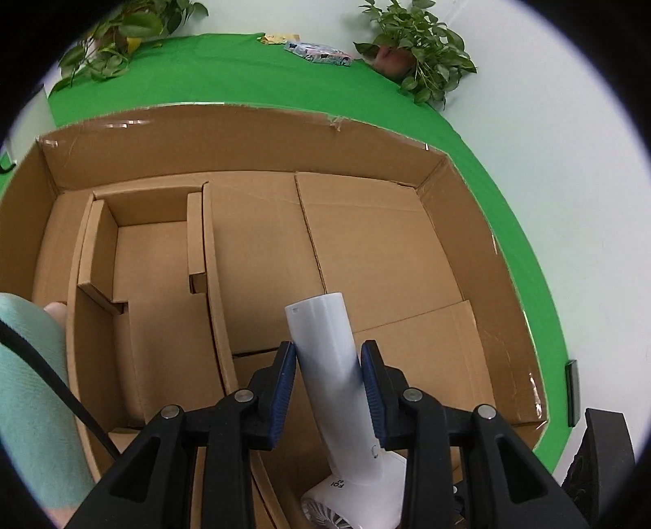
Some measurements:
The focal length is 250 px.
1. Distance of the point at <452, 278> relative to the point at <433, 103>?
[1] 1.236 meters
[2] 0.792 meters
[2] 0.792 meters
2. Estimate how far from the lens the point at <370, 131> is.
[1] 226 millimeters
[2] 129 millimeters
[1] 226 millimeters
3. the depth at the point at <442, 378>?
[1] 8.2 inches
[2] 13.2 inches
[1] 8.2 inches
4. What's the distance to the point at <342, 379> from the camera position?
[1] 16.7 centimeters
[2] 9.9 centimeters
[2] 9.9 centimeters
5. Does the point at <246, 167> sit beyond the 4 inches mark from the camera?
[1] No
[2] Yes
[2] Yes
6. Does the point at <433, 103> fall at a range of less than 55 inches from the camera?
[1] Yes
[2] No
[1] Yes
